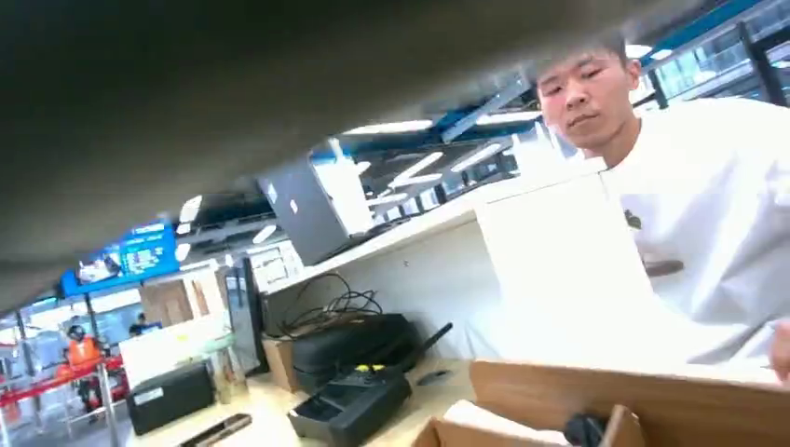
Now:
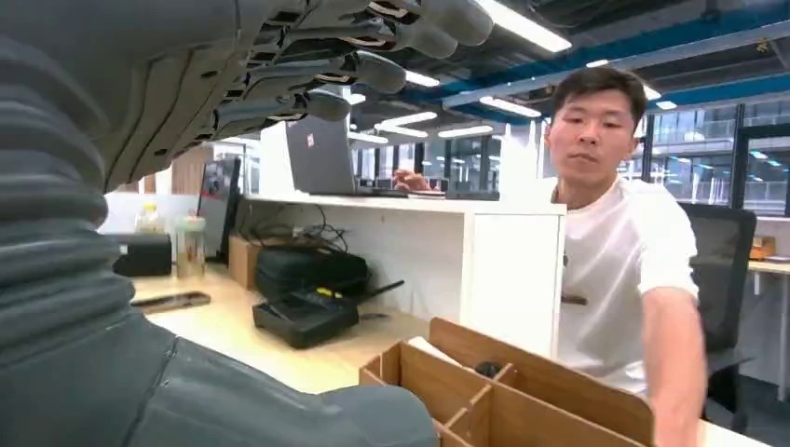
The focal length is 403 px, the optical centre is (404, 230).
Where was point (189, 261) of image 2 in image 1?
[228, 381]
